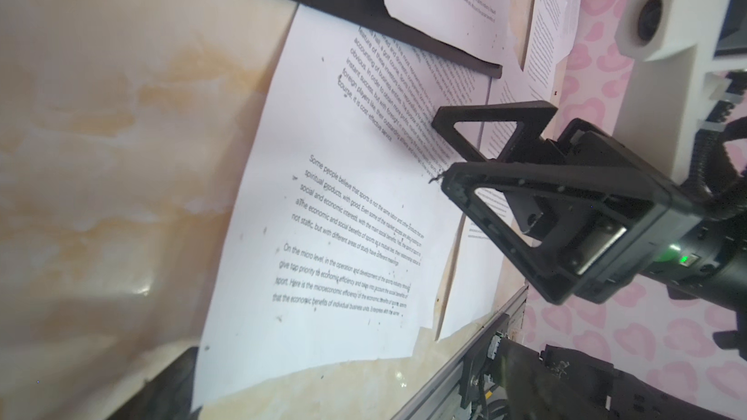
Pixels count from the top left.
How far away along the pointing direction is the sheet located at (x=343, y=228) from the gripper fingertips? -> roughly 7.8 centimeters
